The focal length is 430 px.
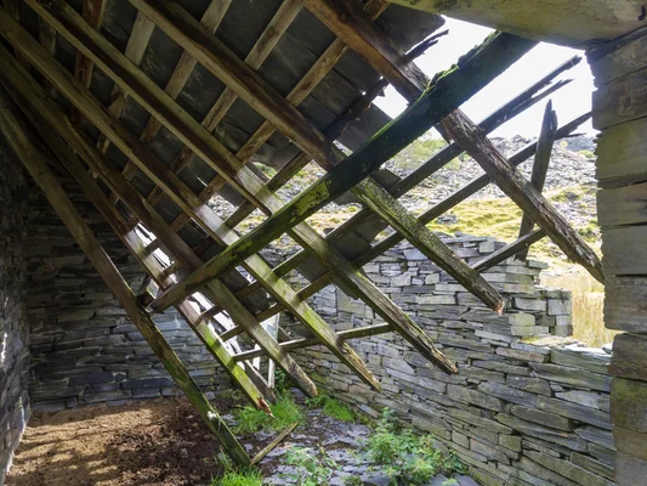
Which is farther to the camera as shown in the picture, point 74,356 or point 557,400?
point 74,356

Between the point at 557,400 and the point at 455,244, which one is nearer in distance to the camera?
the point at 557,400

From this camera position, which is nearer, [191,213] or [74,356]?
[191,213]

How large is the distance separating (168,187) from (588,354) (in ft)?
10.1

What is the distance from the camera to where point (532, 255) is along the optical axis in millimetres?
4982

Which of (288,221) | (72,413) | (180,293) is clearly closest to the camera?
(288,221)

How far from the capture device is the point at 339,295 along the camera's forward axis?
5.70 metres

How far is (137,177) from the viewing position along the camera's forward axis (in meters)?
3.47

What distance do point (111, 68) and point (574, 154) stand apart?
8.71 m

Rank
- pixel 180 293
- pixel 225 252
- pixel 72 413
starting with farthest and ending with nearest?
pixel 72 413, pixel 180 293, pixel 225 252

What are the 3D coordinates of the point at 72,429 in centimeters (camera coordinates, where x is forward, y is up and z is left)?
(477, -206, 278)

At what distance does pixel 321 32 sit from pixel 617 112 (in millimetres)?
1062

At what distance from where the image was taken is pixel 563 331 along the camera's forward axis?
365cm

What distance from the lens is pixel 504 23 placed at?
1.06 metres

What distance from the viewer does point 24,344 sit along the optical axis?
4902 millimetres

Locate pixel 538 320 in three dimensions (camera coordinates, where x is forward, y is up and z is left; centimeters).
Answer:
(362, -64, -179)

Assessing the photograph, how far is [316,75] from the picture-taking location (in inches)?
70.5

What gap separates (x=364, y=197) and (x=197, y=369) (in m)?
4.89

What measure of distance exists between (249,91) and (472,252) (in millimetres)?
2705

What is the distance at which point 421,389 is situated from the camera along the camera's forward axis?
4515 millimetres

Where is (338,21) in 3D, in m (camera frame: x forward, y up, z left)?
(1.43, 0.73, -0.05)

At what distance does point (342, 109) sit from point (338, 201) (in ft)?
2.10

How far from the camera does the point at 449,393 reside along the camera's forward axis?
4.19 meters
